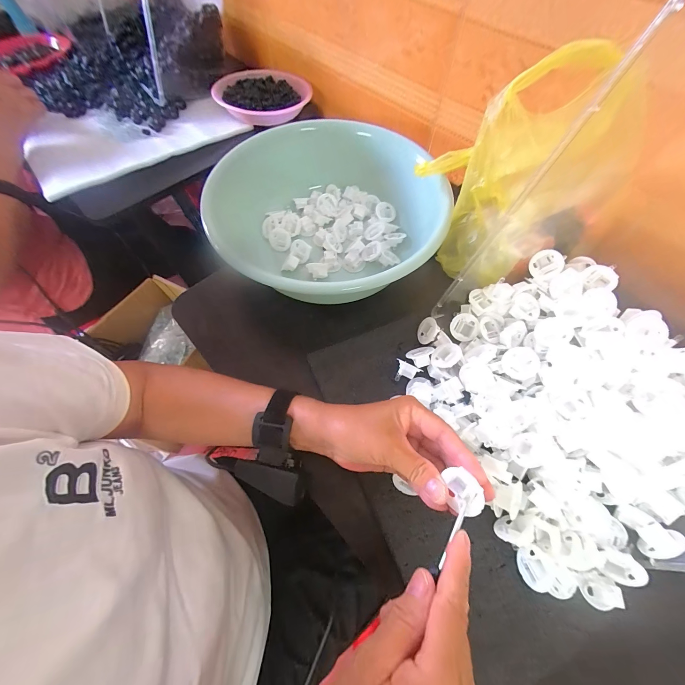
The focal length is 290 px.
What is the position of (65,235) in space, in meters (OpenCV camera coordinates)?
(-0.538, -0.207, 0.566)

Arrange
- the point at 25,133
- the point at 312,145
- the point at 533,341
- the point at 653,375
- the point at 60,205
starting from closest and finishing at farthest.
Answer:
the point at 653,375 < the point at 533,341 < the point at 312,145 < the point at 60,205 < the point at 25,133

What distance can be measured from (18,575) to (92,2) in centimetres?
119.2

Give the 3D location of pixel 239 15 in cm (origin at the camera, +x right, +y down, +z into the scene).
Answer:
(-23.0, -72.7, 64.9)

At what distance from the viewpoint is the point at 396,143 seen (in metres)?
0.437

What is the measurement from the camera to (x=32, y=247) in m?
0.544

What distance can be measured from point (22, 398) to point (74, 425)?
0.046 m

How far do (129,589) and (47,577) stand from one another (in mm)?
57

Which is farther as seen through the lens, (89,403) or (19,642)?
(89,403)

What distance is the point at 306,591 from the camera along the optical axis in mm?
373

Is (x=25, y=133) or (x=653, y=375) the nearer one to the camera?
(x=653, y=375)

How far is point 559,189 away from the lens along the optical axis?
11.31 inches

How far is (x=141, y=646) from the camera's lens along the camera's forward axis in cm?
19.5

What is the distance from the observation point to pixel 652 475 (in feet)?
0.841

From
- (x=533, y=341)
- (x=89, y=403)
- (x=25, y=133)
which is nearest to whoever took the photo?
(x=89, y=403)

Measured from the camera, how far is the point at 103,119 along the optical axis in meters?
0.575

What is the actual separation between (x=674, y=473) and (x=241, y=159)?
1.999 ft

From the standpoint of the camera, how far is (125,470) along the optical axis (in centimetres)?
24.4

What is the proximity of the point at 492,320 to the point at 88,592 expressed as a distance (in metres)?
0.419

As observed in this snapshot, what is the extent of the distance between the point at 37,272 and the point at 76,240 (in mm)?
94

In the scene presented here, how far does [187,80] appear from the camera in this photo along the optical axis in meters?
0.586

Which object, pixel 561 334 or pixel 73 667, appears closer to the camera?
pixel 73 667

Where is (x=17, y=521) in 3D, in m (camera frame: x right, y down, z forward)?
(-0.182, 0.101, 0.163)
